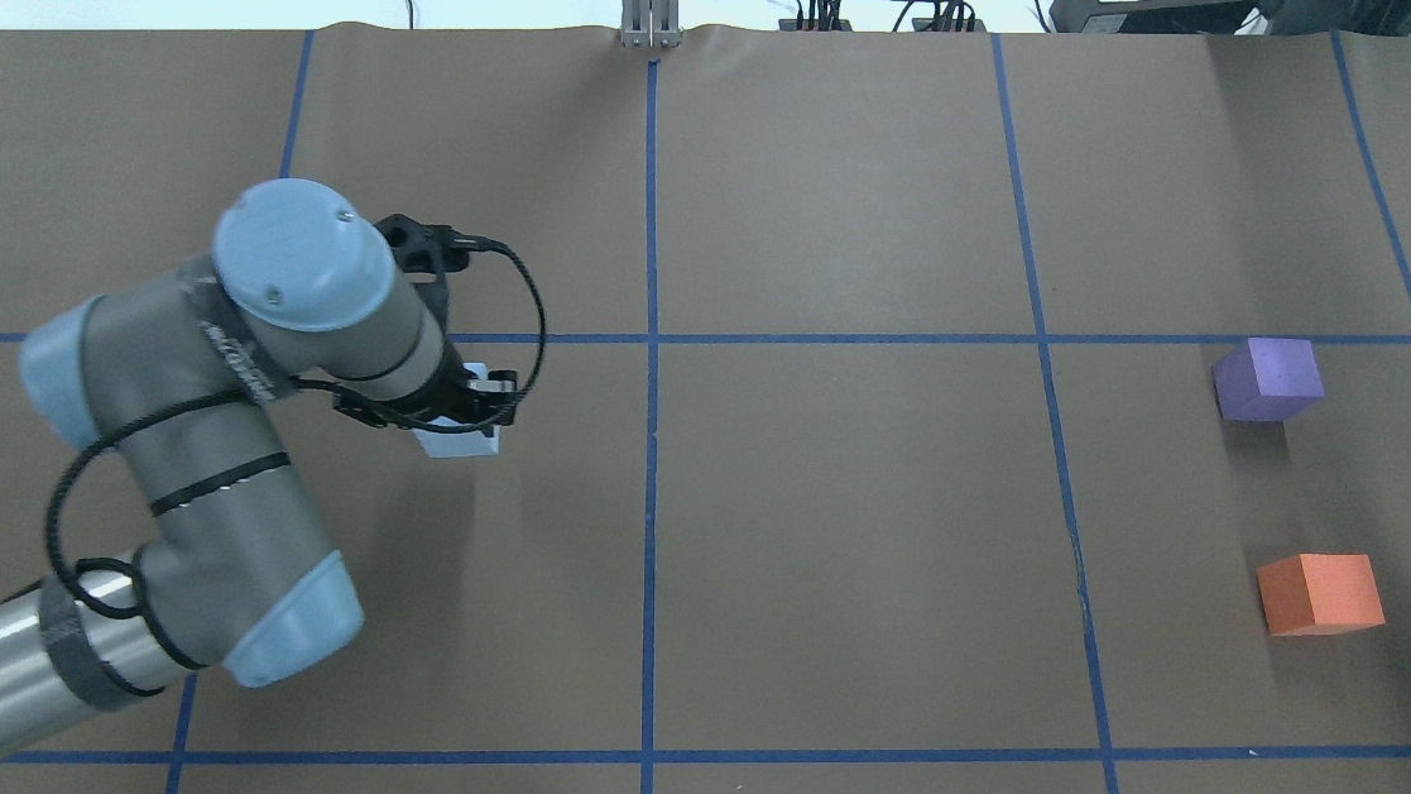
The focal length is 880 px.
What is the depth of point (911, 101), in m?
1.01
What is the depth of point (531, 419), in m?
0.87
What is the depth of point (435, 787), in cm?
74.6
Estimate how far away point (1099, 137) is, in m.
0.99
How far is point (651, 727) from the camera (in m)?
0.77
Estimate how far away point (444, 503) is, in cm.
83.2
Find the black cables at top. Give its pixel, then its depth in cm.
(815, 12), 113.6 cm
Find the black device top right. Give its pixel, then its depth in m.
(1074, 12), 1.154 m
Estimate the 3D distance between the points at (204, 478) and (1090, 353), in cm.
80.7
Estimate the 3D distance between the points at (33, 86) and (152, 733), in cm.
75.0
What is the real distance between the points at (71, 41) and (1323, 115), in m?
1.45
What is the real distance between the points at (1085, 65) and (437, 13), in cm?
82.5
